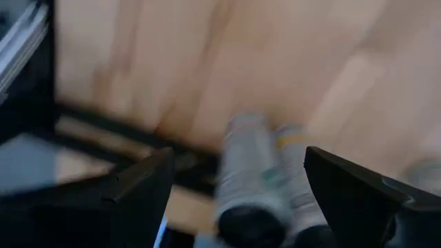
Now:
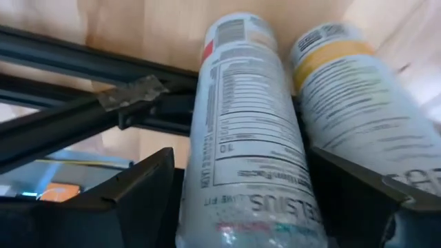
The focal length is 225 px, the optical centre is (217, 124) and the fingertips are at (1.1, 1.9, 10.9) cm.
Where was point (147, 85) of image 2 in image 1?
[187, 158]
